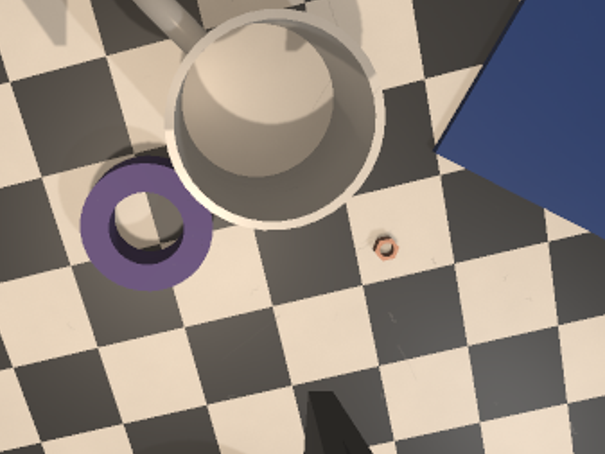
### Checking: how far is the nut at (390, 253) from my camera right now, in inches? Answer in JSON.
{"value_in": 12.2}

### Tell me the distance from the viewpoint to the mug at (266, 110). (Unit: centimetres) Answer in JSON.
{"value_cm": 28.3}

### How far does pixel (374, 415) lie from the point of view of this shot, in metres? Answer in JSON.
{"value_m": 0.336}

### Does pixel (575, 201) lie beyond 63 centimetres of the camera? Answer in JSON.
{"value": false}

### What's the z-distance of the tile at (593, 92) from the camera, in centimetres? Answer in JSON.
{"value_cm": 30.0}

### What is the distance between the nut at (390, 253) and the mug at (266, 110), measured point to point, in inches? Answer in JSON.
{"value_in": 3.4}

